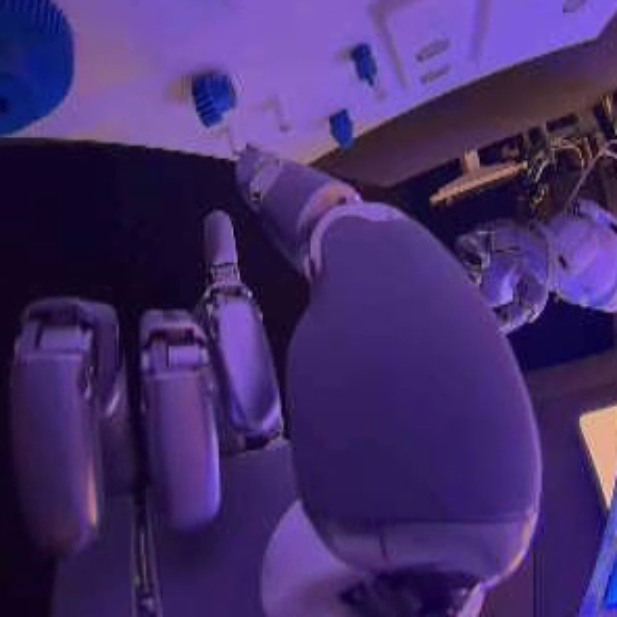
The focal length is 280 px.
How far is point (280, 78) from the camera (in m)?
0.170
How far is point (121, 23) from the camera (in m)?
0.088
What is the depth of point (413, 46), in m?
0.153
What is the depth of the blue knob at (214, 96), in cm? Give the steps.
Physical span: about 2.6 cm
Edge pixels: (214, 71), (214, 126)
Apparent span = 126 - 71 = 55 px
Distance = focal length * physical span / apparent span = 280 * 2.6 / 55 = 13.2 cm
